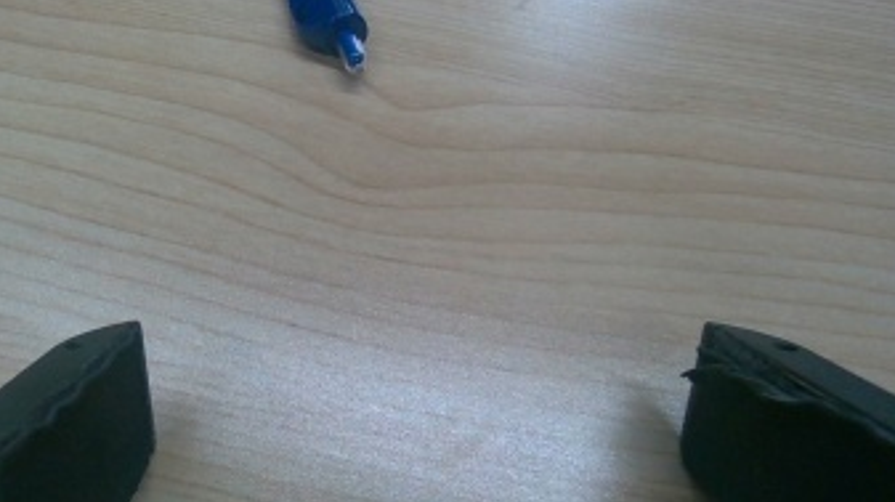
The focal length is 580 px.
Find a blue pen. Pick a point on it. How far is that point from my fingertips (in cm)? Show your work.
Where the fingertips would meet: pixel (411, 346), depth ≈ 11.2 cm
Blue pen: pixel (325, 35), depth ≈ 13.9 cm
Forward = object depth - fingertip depth = 13.9 - 11.2 = 2.7 cm
Right of the fingertips ≈ -1.8 cm
Down from the fingertips ≈ -7.3 cm
Straight-line distance = sqrt(forward^2 + right^2 + down^2) = sqrt(2.7^2 + (-1.8)^2 + (-7.3)^2) = 8.0 cm
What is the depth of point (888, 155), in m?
0.13
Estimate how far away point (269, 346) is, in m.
0.11
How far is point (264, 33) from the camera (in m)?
0.15
